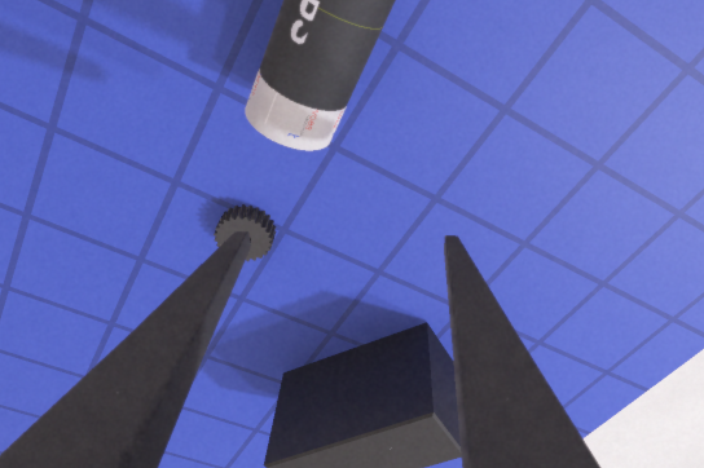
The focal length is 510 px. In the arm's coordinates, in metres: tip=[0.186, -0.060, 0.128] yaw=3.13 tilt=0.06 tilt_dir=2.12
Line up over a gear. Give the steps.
Gear: at (250, 223)
Where the gripper would land: (358, 145)
Offset right in the image ~ -0.048 m
Offset up in the image ~ -0.034 m
Image right, in the arm's axes = (cos(yaw), sin(yaw)) = (cos(3.13), sin(3.13)) = (-1.000, 0.012)
Image up, in the arm's axes = (-sin(yaw), cos(yaw)) = (-0.012, -1.000)
Move = offset right * image right + offset up * image up = -0.048 * (-1.000, 0.012) + (-0.034) * (-0.012, -1.000) = (0.048, 0.033) m
Target = tip + move = (0.186, -0.060) + (0.048, 0.033) = (0.234, -0.027) m
Distance to move = sqrt(0.048**2 + 0.033**2) = 0.058 m
Lined up to begin with (within 0.02 m)? 0.058 >= 0.02, so no
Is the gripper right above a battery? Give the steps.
Battery: at (319, 47)
Where the gripper would land: (358, 145)
Offset right in the image ~ -0.009 m
Offset up in the image ~ 0.053 m
Image right, in the arm's axes = (cos(yaw), sin(yaw)) = (cos(3.13), sin(3.13)) = (-1.000, 0.012)
Image up, in the arm's axes = (-sin(yaw), cos(yaw)) = (-0.012, -1.000)
Move = offset right * image right + offset up * image up = -0.009 * (-1.000, 0.012) + 0.053 * (-0.012, -1.000) = (0.008, -0.053) m
Target = tip + move = (0.186, -0.060) + (0.008, -0.053) = (0.194, -0.113) m
Distance to move = sqrt(0.008**2 + (-0.053)**2) = 0.054 m
Lined up (within 0.02 m)? 0.054 >= 0.02, so no
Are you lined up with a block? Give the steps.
Block: at (368, 411)
Where the gripper would land: (358, 145)
Offset right in the image ~ 0.002 m
Offset up in the image ~ -0.120 m
Image right, in the arm's axes = (cos(yaw), sin(yaw)) = (cos(3.13), sin(3.13)) = (-1.000, 0.012)
Image up, in the arm's axes = (-sin(yaw), cos(yaw)) = (-0.012, -1.000)
Move = offset right * image right + offset up * image up = 0.002 * (-1.000, 0.012) + (-0.120) * (-0.012, -1.000) = (-0.001, 0.120) m
Target = tip + move = (0.186, -0.060) + (-0.001, 0.120) = (0.185, 0.060) m
Distance to move = sqrt((-0.001)**2 + 0.120**2) = 0.120 m
Lined up (within 0.02 m)? 0.120 >= 0.02, so no
